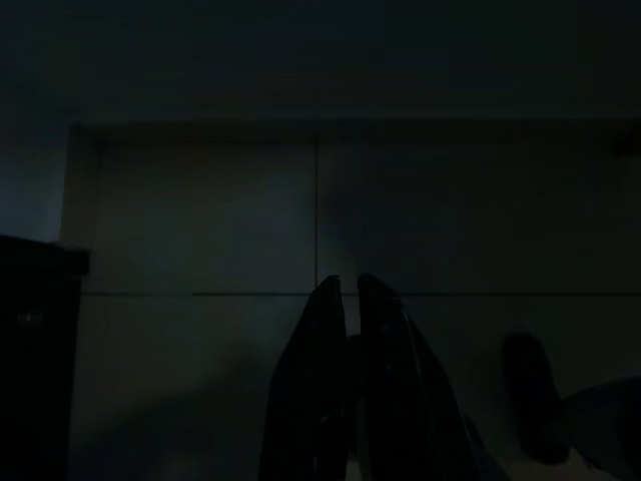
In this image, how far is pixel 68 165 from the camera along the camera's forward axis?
2.088 feet

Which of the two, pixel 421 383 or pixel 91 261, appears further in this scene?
pixel 91 261

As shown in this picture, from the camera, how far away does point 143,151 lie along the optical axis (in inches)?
29.91

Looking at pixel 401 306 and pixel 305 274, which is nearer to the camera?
pixel 401 306

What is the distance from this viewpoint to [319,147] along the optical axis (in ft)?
2.43

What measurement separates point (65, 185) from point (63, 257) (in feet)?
0.37

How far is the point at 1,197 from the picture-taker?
0.54m

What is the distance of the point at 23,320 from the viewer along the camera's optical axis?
1.841 ft

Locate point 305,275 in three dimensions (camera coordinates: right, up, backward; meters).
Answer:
(-0.025, -0.058, -0.695)

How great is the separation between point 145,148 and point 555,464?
88.2 cm

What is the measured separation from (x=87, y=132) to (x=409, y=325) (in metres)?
0.76

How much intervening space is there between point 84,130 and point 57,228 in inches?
7.11

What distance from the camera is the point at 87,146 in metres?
0.70

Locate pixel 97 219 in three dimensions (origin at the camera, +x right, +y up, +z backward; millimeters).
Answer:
(-402, 39, -716)

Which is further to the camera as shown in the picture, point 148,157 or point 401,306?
point 148,157

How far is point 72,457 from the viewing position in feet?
2.14

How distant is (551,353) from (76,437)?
80.2 cm

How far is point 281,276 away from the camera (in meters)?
0.70

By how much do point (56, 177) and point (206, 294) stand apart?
0.985ft

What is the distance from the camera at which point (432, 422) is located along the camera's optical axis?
66 mm

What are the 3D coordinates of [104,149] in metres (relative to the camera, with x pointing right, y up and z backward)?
(-0.404, 0.172, -0.743)
